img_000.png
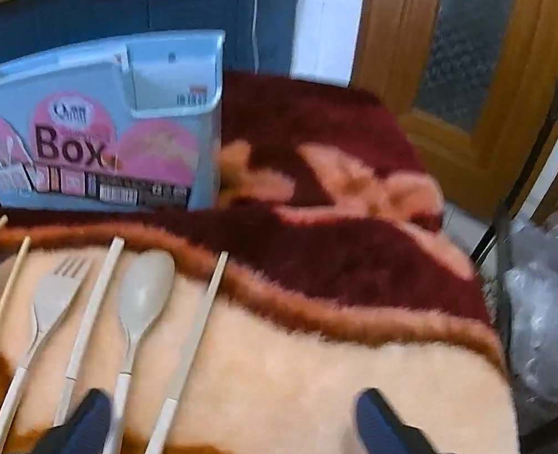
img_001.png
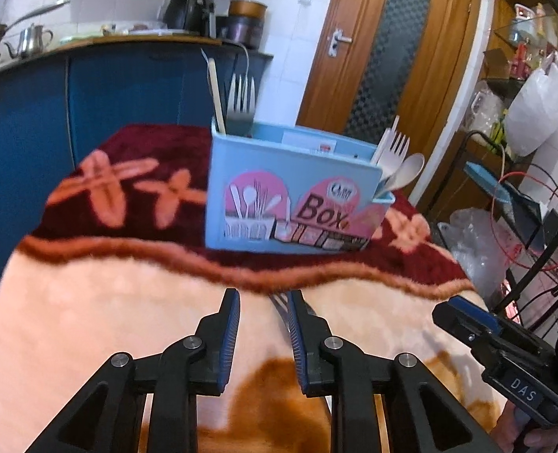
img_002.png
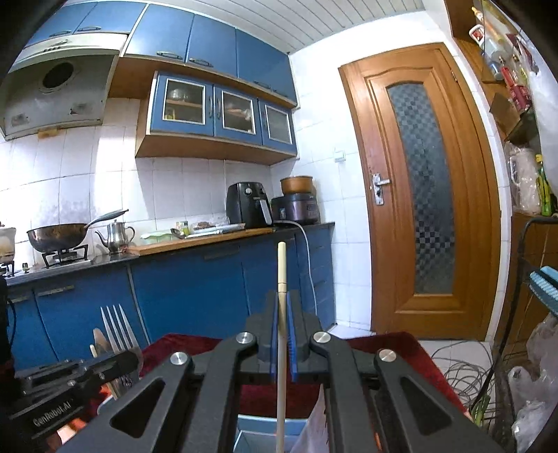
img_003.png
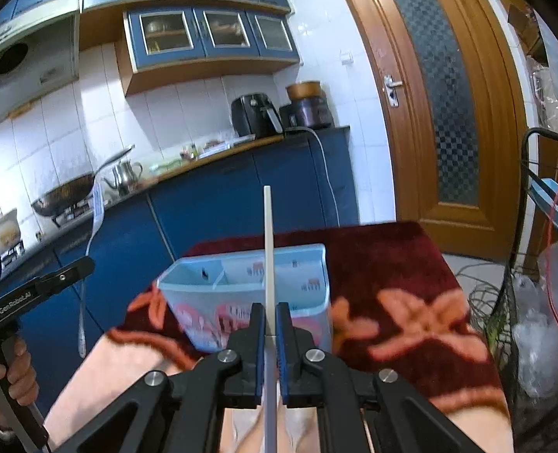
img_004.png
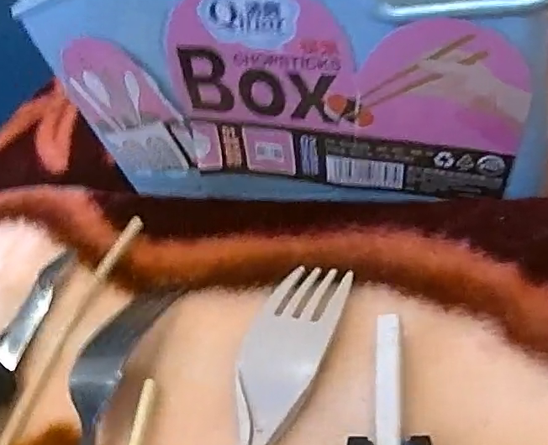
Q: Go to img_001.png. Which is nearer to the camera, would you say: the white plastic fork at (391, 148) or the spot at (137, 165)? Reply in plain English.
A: When the white plastic fork at (391, 148) and the spot at (137, 165) are compared by distance to the camera, the closer is the white plastic fork at (391, 148).
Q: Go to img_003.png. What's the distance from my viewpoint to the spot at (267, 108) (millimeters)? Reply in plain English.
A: The spot at (267, 108) has a depth from the camera of 1178mm.
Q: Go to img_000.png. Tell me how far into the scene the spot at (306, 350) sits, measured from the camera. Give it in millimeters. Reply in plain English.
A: The z-distance from the camera to the spot at (306, 350) is 153mm.
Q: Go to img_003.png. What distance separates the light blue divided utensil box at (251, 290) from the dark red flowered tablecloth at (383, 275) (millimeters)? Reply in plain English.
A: The distance from the light blue divided utensil box at (251, 290) to the dark red flowered tablecloth at (383, 275) is 221mm.
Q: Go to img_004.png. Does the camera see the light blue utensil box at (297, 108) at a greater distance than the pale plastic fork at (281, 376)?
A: yes
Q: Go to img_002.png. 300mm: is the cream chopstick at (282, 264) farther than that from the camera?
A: no
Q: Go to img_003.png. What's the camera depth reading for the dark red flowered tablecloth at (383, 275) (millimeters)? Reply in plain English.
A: The camera sees the dark red flowered tablecloth at (383, 275) at a depth of 329mm.
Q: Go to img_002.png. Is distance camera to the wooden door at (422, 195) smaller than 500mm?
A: no
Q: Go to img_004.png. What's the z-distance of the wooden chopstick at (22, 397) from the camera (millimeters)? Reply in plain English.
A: Looking through the camera, the wooden chopstick at (22, 397) is about 180mm away.
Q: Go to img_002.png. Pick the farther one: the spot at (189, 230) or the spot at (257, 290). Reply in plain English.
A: Of the spot at (189, 230) and the spot at (257, 290), the one sitting further away is the spot at (189, 230).
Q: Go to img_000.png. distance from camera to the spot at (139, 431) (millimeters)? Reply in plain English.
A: The picture puts the spot at (139, 431) at a depth of 112mm.
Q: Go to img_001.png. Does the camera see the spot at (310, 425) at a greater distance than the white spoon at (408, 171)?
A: no
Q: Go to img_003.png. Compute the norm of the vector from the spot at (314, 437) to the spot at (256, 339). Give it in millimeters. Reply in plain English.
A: A string stretched from the spot at (314, 437) to the spot at (256, 339) would measure 152mm.
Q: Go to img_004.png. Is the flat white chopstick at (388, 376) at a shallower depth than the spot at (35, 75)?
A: yes
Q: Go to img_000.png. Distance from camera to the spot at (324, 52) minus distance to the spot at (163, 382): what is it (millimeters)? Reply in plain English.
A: Measured from the camera, the spot at (324, 52) sits behind the spot at (163, 382) by 1240mm.
